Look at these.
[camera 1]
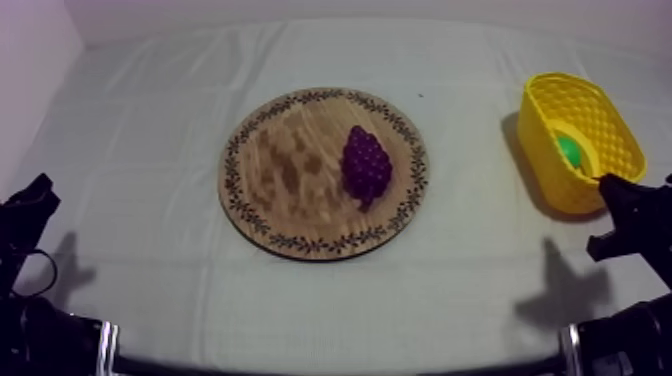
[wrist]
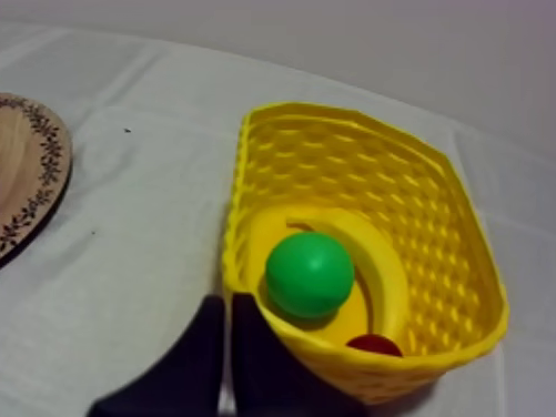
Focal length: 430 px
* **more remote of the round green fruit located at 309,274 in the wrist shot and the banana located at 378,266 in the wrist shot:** banana
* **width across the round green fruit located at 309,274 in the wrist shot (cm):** 6
